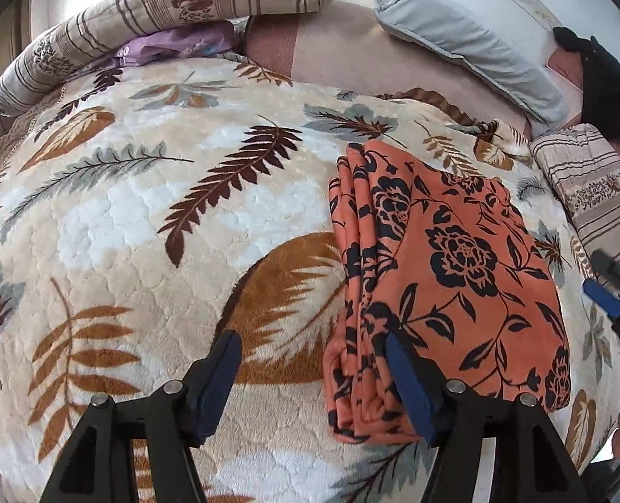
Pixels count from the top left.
Out of pixel x=95, y=350 and pixel x=129, y=96, closest to the camera is pixel x=95, y=350.
The z-distance from the camera to pixel x=309, y=248 is 8.3 in.
When pixel x=523, y=312 and pixel x=405, y=97 are compared by camera distance, the farther is pixel x=405, y=97.
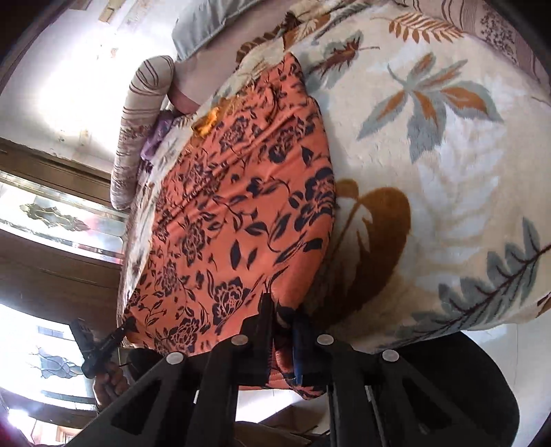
Out of pixel x=377, y=368 and pixel x=351, y=143, closest to the camera is pixel x=377, y=368.
The z-distance from the camera to pixel x=342, y=293 is 6.3 in.
When pixel x=417, y=171 and pixel x=109, y=204 are compared by camera distance, the farther is pixel x=109, y=204.
